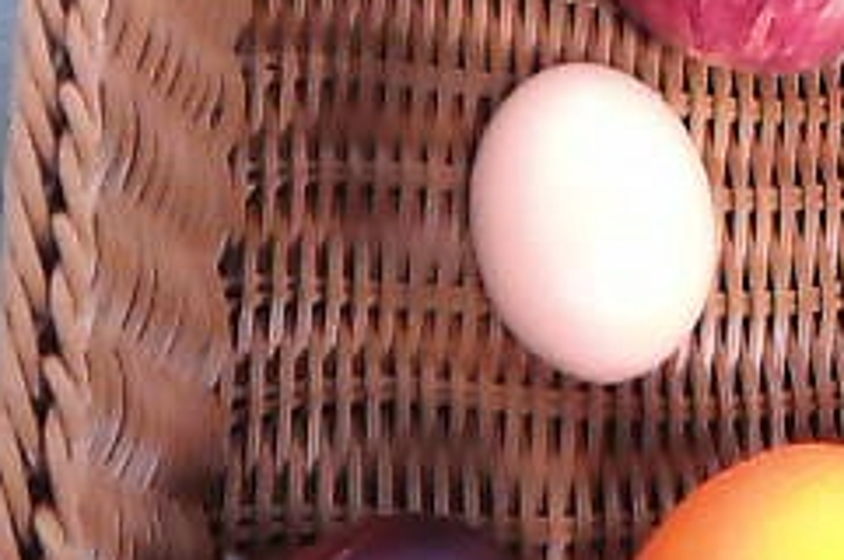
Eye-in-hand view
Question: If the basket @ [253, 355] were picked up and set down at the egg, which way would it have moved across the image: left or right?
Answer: Right.

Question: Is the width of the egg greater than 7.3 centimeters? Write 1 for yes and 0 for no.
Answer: 0

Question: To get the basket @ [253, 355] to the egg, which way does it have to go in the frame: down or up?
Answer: Up.

